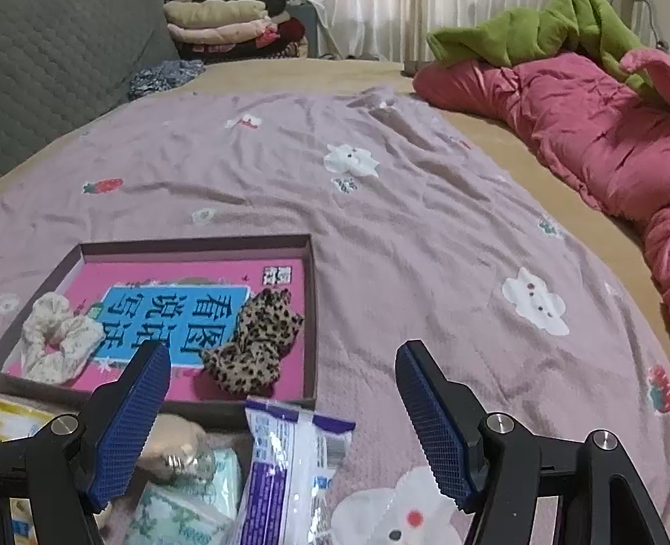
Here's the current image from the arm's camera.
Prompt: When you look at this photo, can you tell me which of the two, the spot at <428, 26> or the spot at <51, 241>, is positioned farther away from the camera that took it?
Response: spot at <428, 26>

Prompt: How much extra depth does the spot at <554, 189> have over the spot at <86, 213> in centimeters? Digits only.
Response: 11.5

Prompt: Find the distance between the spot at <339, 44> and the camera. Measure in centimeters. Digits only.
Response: 242.5

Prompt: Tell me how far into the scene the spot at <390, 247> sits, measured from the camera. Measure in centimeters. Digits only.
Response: 44.3

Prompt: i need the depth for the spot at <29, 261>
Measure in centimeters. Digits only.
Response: 40.6

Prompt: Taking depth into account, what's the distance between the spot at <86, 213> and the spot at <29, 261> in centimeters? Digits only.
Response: 12.8

